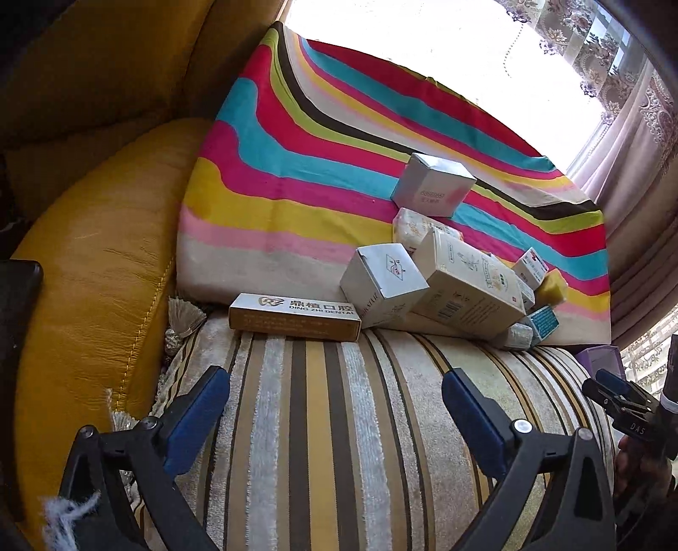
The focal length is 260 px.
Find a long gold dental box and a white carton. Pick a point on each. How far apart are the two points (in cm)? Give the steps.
Long gold dental box: pixel (294, 317), depth ≈ 14.8 cm
White carton: pixel (382, 283), depth ≈ 15.4 cm
Gap across the image ≈ 5.5 cm
Depth gap = 15.4 − 14.8 = 0.6 cm
Distance = √(gap across the image² + depth gap²) = √(5.5² + 0.6²) = 5.5 cm
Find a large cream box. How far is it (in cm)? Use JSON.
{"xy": [470, 283], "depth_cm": 16.6}
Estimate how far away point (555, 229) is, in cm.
47.3
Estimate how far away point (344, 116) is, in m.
0.40
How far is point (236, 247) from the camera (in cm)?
18.8
